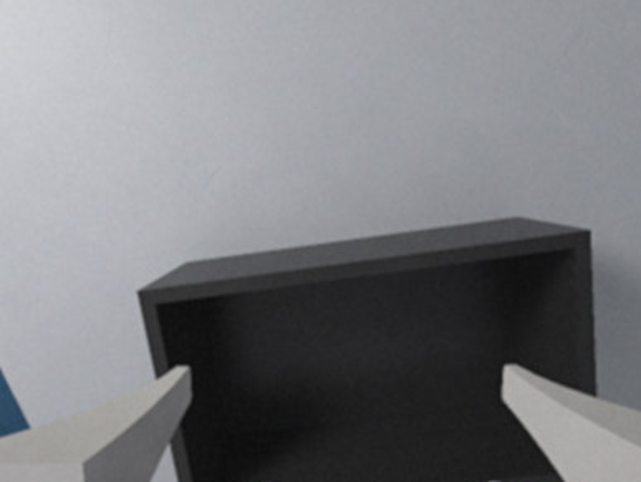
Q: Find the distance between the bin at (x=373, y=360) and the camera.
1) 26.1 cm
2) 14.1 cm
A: 1
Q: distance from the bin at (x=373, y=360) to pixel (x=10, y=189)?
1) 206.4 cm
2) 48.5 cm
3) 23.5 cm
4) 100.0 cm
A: 3
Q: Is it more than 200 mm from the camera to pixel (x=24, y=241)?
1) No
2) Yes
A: 2
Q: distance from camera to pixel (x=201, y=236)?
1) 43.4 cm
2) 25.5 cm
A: 2
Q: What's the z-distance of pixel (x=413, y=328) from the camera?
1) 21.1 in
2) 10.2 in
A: 2
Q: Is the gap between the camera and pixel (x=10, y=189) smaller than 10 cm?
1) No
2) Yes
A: 1
